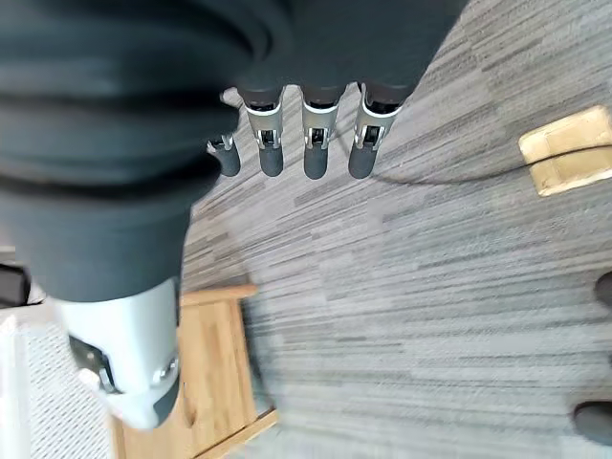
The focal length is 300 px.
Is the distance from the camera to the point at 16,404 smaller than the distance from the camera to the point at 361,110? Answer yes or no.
no
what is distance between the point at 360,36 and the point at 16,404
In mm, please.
Roughly 592 millimeters.
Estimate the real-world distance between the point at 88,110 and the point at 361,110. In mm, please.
Roughly 117 millimeters.
